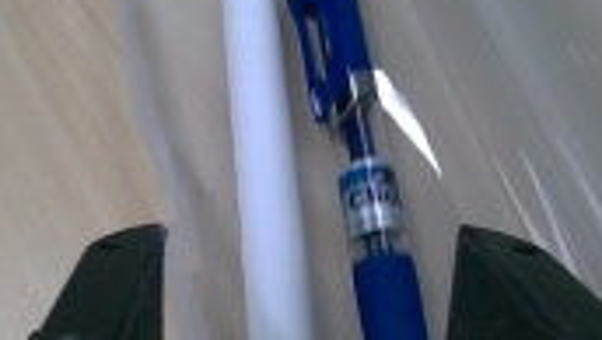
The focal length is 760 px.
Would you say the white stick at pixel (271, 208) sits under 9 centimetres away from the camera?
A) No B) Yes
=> A)
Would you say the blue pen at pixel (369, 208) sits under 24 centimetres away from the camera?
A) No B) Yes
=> B)
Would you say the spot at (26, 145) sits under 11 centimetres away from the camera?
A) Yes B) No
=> B)
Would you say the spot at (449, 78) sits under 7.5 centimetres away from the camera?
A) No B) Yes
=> A)
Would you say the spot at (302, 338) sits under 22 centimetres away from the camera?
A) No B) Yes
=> B)
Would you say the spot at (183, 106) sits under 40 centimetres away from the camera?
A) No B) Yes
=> B)
